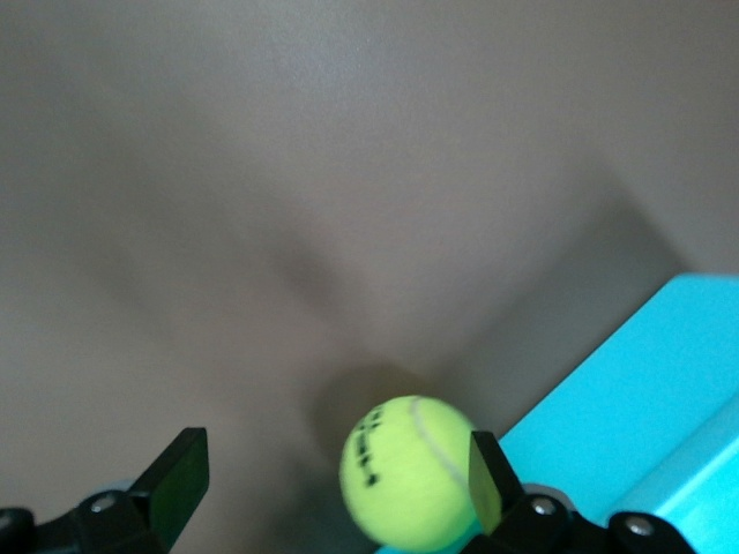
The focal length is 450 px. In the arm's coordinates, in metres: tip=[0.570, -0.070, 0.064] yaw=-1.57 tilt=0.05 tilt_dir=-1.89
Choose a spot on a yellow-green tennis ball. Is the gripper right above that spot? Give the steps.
Yellow-green tennis ball: pixel (407, 450)
Where the gripper would land: (344, 379)
Offset right in the picture ≈ 0.024 m
Offset up in the picture ≈ -0.005 m
Picture right, in the arm's axes = (cos(yaw), sin(yaw)) = (cos(-1.57), sin(-1.57)) = (0.001, -1.000)
Picture up, in the arm's axes = (-sin(yaw), cos(yaw)) = (1.000, 0.001)
Move = offset right × picture right + offset up × picture up = 0.024 × (0.001, -1.000) + (-0.005) × (1.000, 0.001) = (-0.005, -0.024) m
Goal = tip + move = (0.570, -0.070) + (-0.005, -0.024) = (0.565, -0.094) m
Length of the move = √((-0.005)² + (-0.024)²) = 0.025 m
Lined up (within 0.02 m)? 0.025 ≥ 0.02, so no
